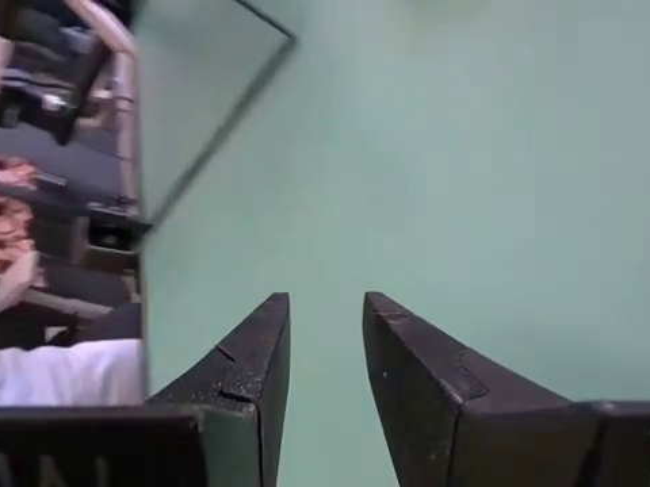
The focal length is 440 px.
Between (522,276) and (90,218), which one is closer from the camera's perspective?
(522,276)

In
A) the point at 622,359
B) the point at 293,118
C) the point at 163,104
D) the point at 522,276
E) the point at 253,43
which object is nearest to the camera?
the point at 622,359

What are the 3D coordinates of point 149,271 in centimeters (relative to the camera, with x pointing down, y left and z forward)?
(2.3, 14.7, 35.8)

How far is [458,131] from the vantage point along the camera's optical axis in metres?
0.169

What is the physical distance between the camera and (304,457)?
0.186m

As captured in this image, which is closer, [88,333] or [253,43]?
[253,43]

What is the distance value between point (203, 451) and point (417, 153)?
16.3cm

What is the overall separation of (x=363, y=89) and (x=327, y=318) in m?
0.111

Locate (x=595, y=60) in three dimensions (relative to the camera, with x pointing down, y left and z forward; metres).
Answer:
(-0.056, -0.082, 0.139)

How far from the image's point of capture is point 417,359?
7.4 centimetres

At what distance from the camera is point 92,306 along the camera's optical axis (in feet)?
4.503

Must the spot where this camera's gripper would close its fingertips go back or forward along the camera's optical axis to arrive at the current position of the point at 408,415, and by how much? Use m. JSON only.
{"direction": "back", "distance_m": 0.029}

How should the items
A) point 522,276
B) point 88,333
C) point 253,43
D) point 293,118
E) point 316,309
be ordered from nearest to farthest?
point 522,276 < point 316,309 < point 293,118 < point 253,43 < point 88,333

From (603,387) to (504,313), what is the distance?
32 mm

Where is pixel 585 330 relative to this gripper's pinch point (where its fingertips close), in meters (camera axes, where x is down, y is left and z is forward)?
(0.005, -0.068, 0.014)

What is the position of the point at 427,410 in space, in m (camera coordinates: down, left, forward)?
(0.027, -0.016, 0.072)

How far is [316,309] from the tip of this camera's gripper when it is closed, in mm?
93

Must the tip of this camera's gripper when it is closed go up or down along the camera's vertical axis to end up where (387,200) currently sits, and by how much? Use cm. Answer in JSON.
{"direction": "up", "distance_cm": 3.7}

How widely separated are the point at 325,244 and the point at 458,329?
7.8 cm

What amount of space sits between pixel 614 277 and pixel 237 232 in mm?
196

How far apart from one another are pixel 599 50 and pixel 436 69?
0.060 meters

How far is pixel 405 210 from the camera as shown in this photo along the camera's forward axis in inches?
7.02

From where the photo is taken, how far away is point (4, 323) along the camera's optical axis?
46.80 inches

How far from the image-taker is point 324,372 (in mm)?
189

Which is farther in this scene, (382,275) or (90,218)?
(90,218)

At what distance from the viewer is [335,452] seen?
6.88 inches

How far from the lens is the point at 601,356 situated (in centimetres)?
12.0
